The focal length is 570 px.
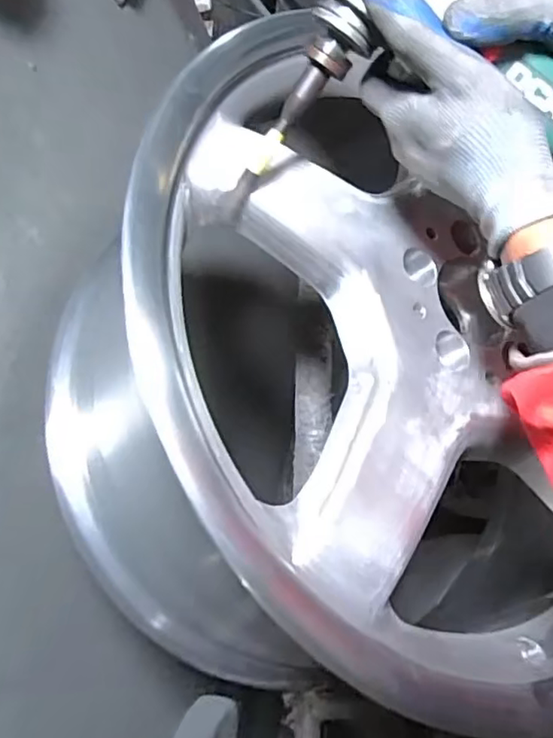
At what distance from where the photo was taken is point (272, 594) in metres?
0.285

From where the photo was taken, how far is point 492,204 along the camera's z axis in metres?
0.284

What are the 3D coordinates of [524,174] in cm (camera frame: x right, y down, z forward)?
(13.0, -10.2, 26.8)

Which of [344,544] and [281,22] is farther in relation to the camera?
[281,22]

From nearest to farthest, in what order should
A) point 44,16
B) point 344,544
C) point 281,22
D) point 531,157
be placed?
point 531,157 < point 344,544 < point 281,22 < point 44,16

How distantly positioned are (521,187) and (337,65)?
0.129m

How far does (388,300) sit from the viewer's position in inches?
15.00

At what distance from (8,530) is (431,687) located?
1.276 ft

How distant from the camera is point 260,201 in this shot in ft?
1.182

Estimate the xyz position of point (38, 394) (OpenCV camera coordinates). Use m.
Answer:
(-0.201, 0.011, 0.578)

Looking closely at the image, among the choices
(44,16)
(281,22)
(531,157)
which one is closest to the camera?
(531,157)

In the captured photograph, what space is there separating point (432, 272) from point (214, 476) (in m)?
0.219

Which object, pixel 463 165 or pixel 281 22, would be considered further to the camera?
pixel 281 22

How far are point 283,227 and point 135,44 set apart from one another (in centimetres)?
46.4

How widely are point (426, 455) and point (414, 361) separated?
0.060 m

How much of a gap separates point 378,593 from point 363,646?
0.111 ft

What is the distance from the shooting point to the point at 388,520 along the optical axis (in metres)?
0.334

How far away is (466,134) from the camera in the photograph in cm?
27.2

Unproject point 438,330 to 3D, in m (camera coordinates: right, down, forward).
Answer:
(0.119, -0.030, 0.399)

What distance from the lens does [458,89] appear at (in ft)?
0.856

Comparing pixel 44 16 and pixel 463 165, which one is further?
pixel 44 16

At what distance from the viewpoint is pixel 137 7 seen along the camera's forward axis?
26.10 inches

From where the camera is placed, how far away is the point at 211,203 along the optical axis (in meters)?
0.363
